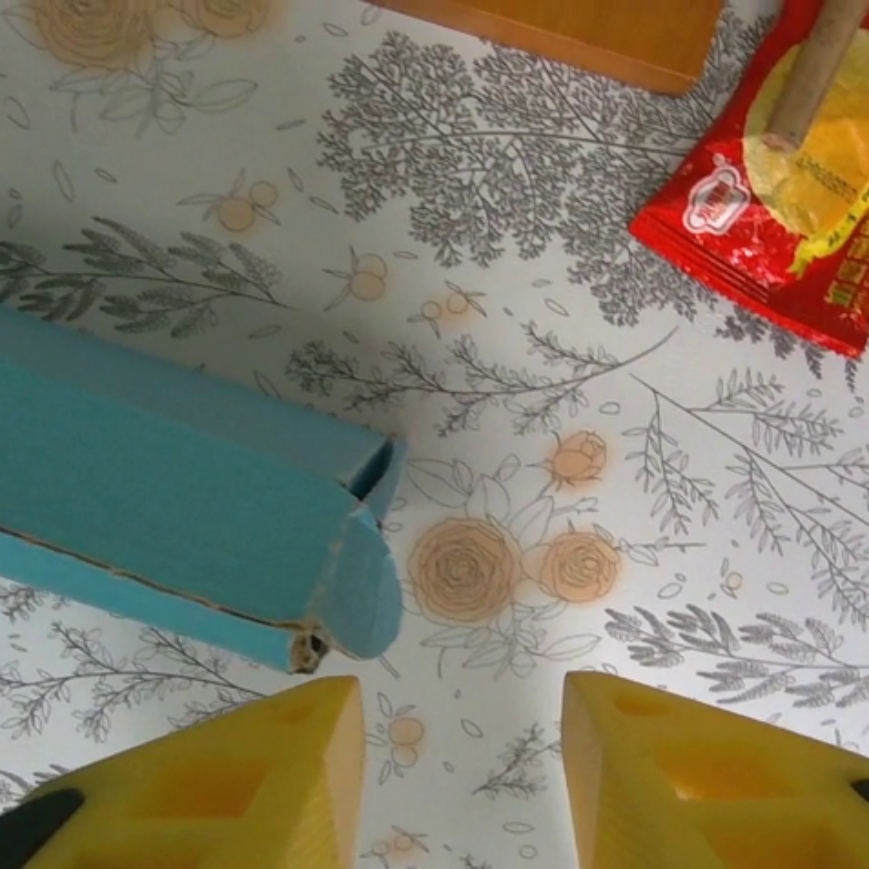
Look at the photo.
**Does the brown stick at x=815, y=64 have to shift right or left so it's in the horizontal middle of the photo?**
left

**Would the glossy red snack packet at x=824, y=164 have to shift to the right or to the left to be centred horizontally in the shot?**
left

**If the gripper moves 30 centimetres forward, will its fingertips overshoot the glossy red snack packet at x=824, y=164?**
yep

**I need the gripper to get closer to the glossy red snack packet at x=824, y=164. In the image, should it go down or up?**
up

